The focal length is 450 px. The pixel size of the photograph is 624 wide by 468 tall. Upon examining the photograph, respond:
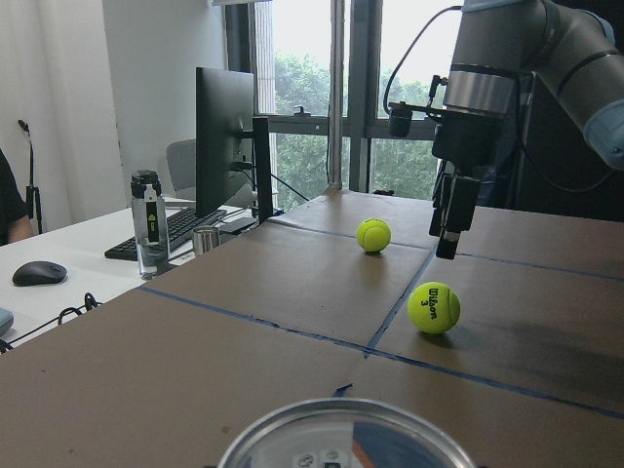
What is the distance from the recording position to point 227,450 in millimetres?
413

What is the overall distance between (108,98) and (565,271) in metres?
2.06

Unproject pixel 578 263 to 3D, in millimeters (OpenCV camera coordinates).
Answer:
(501, 51, 853)

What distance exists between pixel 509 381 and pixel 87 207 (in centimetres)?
235.9

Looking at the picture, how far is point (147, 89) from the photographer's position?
2298mm

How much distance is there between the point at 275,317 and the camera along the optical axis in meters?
0.65

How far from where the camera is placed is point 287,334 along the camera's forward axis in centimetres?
60.8

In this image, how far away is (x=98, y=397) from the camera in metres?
0.48

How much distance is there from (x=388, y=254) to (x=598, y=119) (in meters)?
0.45

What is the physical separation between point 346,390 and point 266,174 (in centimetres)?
83.7

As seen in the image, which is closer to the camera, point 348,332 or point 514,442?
point 514,442

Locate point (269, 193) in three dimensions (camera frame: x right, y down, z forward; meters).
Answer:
(-0.118, -0.119, 1.253)

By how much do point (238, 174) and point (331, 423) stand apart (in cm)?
88.4

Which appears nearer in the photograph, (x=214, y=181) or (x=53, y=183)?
(x=214, y=181)

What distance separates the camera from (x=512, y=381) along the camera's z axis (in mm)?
513

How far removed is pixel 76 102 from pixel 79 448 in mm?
2189

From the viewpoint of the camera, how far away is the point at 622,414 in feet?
1.51

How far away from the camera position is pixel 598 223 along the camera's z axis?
1.10m

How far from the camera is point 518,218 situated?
1138 millimetres

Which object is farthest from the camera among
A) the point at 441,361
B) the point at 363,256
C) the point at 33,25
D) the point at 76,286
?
the point at 33,25

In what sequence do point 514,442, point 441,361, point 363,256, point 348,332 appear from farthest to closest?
point 363,256 > point 348,332 > point 441,361 > point 514,442

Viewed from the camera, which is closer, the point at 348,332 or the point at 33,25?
the point at 348,332

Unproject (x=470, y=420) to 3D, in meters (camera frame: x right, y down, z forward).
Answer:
(0.158, 0.184, 0.452)
